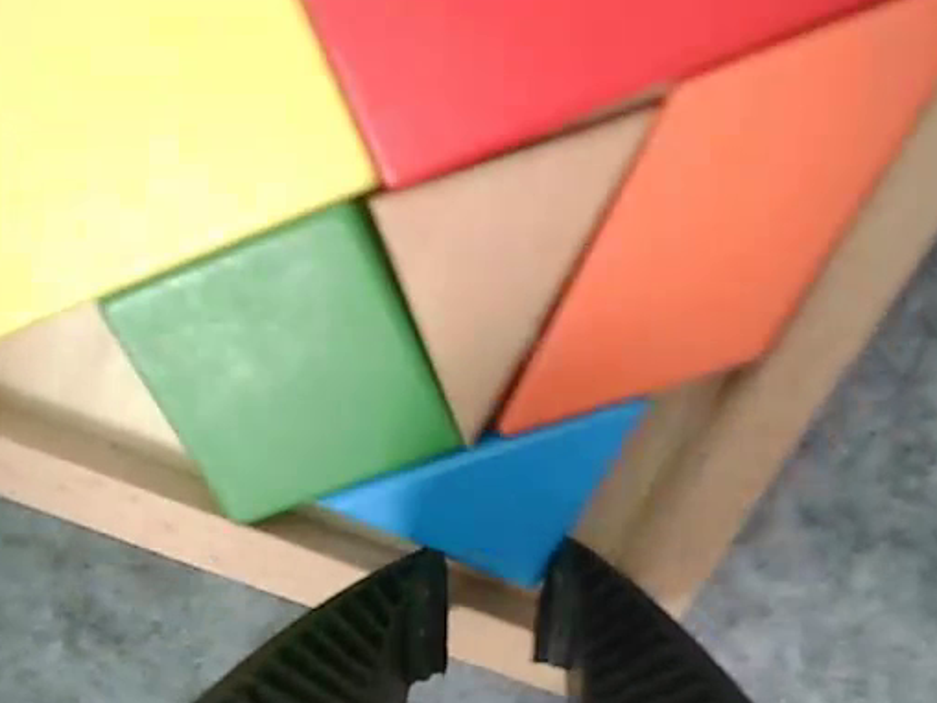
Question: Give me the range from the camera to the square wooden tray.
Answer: 11.3 cm

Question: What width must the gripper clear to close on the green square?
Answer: 3.7 cm

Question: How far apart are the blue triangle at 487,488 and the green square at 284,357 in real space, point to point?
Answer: 3.3 cm

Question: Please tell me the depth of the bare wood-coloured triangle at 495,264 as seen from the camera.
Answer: 10.5 cm

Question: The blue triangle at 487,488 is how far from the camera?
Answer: 12.0 cm

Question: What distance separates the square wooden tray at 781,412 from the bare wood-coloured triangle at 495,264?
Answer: 4.3 cm

